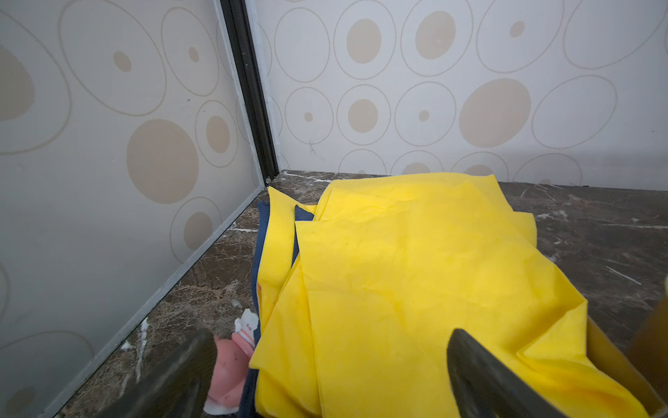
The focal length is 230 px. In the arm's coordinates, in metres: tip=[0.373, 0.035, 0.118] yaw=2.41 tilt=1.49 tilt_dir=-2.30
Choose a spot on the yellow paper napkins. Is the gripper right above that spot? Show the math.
Yellow paper napkins: at (416, 289)
Where the gripper would land: (338, 408)
Offset right in the picture ≈ 0.063 m
Offset up in the picture ≈ 0.072 m
Picture right, in the arm's axes = (cos(yaw), sin(yaw)) = (cos(2.41), sin(2.41)) = (-0.744, 0.668)
Picture up, in the arm's axes = (-sin(yaw), cos(yaw)) = (-0.668, -0.744)
Move = offset right × picture right + offset up × picture up = 0.063 × (-0.744, 0.668) + 0.072 × (-0.668, -0.744) = (-0.095, -0.011) m
Goal = tip + move = (0.373, 0.035) + (-0.095, -0.011) = (0.278, 0.024) m
Length of the move = √((-0.095)² + (-0.011)²) = 0.096 m
Lined up (within 0.02 m)? 0.096 ≥ 0.02, so no
